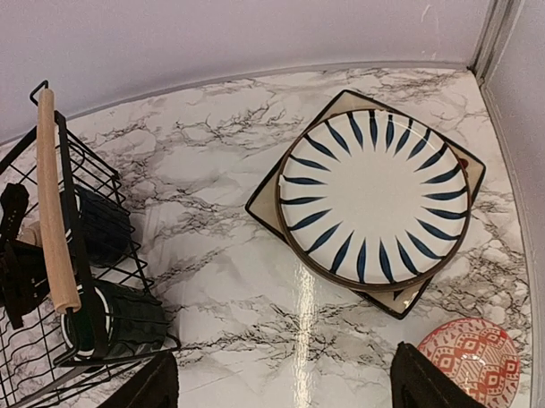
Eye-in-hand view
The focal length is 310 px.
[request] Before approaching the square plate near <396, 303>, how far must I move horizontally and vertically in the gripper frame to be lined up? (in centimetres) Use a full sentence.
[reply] To center the square plate near <396, 303> on the tool axis, the gripper moves 12 centimetres to the right and 12 centimetres down.
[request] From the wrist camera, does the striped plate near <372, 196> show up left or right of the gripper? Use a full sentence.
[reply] For alignment with the striped plate near <372, 196>, the direction of travel is right.
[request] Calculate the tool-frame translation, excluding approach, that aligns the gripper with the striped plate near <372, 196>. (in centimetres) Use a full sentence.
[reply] The alignment correction needed for the striped plate near <372, 196> in gripper coordinates is 10 centimetres to the right and 3 centimetres down.
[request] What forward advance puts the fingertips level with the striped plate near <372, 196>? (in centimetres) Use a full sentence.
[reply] The approach-axis offset between the TCP and the striped plate near <372, 196> is 23 centimetres.
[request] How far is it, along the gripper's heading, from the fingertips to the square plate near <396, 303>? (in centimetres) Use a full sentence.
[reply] The square plate near <396, 303> lies ahead of the gripper tips, along the gripper axis, by 15 centimetres.
